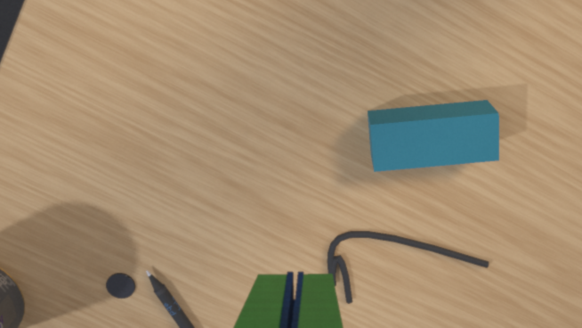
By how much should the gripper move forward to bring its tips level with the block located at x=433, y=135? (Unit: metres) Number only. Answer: 0.198
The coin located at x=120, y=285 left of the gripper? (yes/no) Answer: Yes
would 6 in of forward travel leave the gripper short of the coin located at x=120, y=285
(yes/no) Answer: Yes
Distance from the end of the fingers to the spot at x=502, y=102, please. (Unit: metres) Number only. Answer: 0.250
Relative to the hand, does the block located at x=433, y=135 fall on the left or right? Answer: right
